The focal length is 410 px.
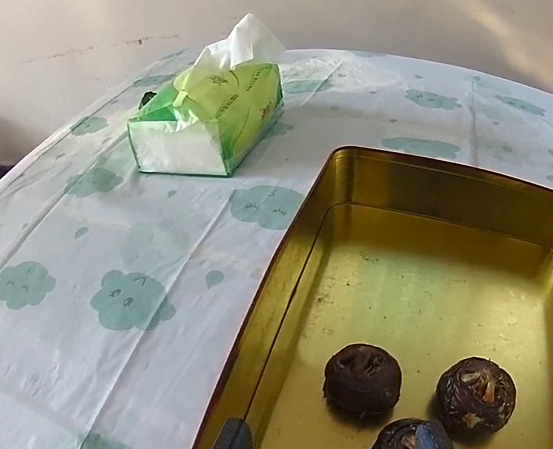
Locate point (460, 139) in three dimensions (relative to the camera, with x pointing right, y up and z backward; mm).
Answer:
(172, 89, -365)

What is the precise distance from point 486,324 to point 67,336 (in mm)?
255

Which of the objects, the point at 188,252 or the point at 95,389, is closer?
the point at 95,389

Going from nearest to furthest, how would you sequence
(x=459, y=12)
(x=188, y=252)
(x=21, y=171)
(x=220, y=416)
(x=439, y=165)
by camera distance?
(x=220, y=416)
(x=439, y=165)
(x=188, y=252)
(x=21, y=171)
(x=459, y=12)

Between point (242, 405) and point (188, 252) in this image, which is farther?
point (188, 252)

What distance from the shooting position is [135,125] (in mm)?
332

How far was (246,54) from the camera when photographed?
327mm

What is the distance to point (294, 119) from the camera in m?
0.41

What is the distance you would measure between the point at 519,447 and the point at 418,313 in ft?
0.31

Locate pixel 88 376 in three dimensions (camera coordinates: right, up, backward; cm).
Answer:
(-11.0, -8.0, -20.6)

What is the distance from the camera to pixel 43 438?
17.7 cm

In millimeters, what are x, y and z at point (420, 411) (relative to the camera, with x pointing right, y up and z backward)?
(68, -88, -172)

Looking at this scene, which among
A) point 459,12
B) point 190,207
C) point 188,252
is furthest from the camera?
point 459,12

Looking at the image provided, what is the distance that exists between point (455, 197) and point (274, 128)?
198 millimetres

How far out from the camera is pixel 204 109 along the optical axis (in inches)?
12.54

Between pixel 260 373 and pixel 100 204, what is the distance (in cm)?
22.0

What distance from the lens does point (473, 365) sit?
165 mm

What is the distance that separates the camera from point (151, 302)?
242mm

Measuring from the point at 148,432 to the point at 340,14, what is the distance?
2.572 feet

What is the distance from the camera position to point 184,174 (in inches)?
13.71

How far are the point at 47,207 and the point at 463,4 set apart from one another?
71.5 cm

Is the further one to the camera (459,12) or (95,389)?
(459,12)

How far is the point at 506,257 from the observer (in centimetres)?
24.2
